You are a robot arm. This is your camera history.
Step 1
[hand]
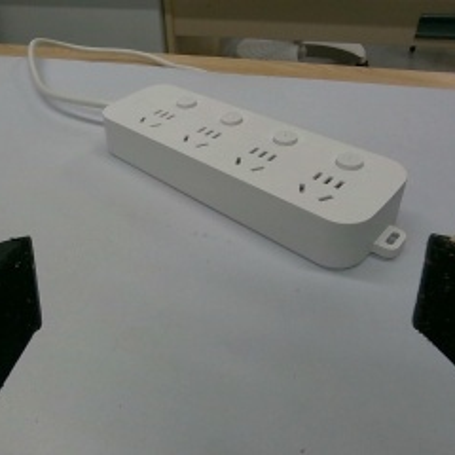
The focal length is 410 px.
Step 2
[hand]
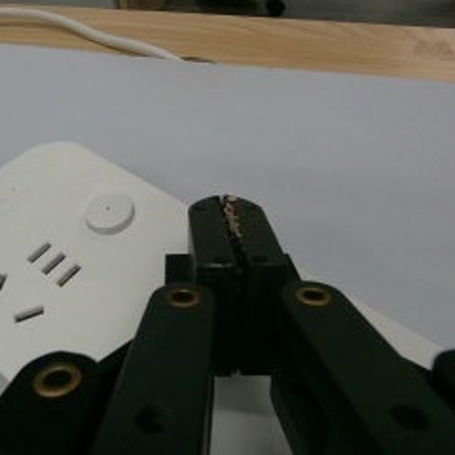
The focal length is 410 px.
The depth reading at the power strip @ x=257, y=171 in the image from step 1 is 23.0 cm.
